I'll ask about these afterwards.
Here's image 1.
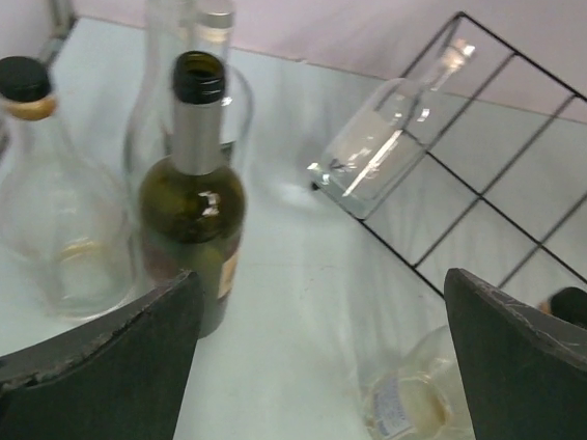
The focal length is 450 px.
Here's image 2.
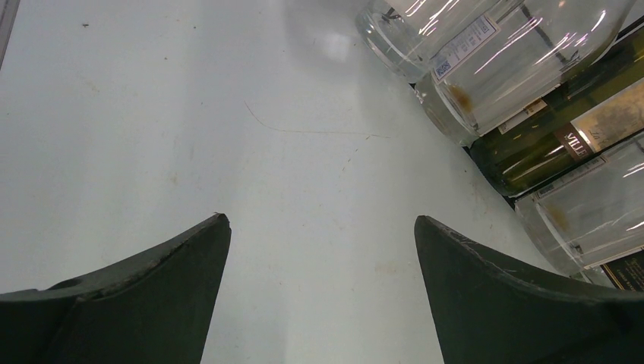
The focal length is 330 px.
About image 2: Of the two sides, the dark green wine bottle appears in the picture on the right.
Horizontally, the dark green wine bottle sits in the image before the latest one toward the left.
